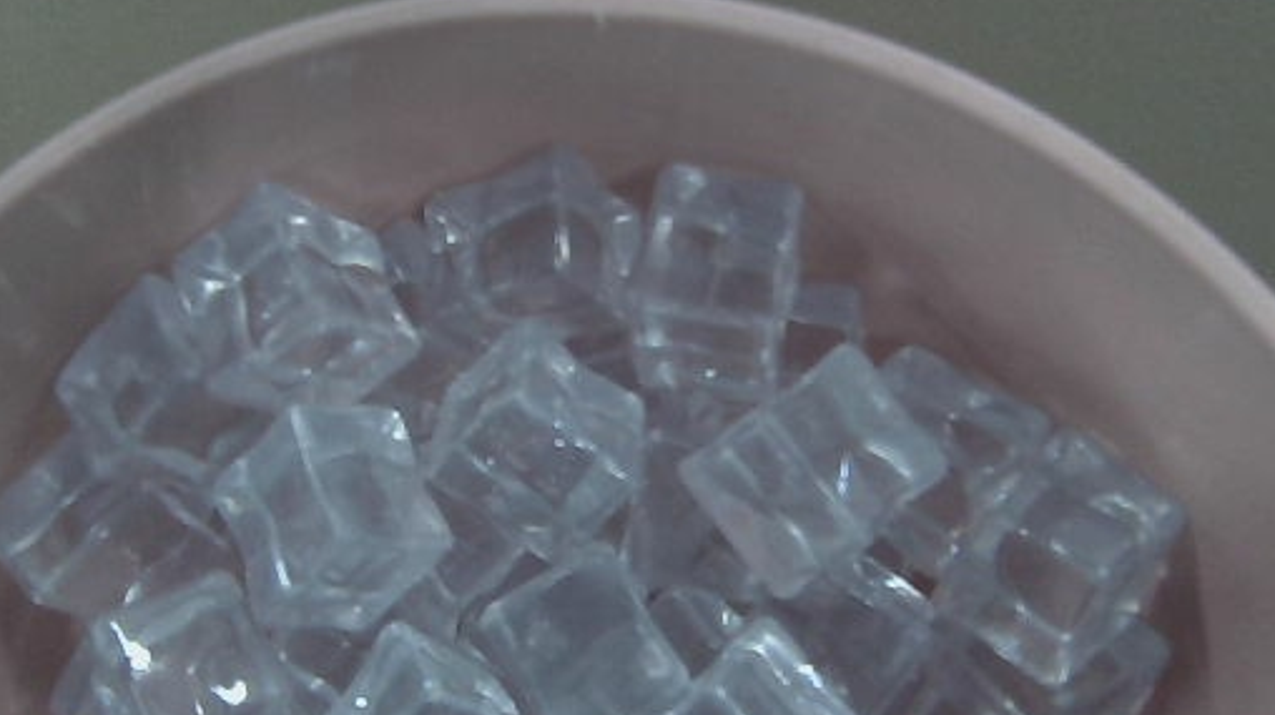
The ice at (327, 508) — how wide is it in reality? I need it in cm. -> Maybe 2.5 centimeters.
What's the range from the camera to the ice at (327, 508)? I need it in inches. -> Roughly 6.2 inches from the viewpoint.
